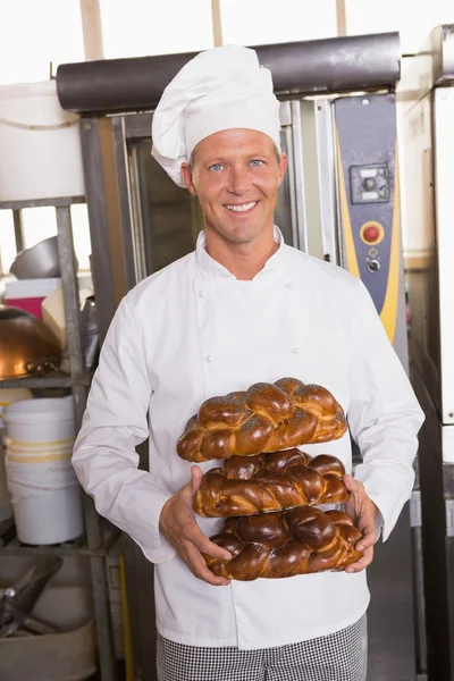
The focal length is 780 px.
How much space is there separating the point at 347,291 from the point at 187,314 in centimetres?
30

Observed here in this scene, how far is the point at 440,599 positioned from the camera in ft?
7.32

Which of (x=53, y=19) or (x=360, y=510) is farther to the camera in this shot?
(x=53, y=19)

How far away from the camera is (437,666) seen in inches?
92.2

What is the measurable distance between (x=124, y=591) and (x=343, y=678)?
1.16m

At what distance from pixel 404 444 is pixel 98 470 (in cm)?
54

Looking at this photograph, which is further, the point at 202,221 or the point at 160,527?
the point at 202,221

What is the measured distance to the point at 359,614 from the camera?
141 cm

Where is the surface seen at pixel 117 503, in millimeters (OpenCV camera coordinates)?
(-184, 274, 1308)

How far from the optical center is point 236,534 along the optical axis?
1158mm

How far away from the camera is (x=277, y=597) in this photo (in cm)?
134

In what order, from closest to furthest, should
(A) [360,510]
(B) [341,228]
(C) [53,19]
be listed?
(A) [360,510], (B) [341,228], (C) [53,19]

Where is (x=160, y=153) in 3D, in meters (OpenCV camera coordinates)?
(-0.12, -0.34, 1.43)

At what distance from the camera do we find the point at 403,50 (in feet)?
11.7

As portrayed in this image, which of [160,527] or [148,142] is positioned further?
[148,142]

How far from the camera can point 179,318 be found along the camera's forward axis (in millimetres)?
1438

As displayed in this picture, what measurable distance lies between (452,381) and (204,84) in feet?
3.52

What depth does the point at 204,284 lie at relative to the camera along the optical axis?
56.2 inches

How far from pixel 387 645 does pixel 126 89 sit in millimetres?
1688

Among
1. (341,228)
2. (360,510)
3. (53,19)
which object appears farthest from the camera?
(53,19)

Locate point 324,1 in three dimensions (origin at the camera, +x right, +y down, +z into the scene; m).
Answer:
(0.46, -1.62, 3.72)

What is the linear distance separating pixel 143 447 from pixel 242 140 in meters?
1.12

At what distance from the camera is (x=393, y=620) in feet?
7.23
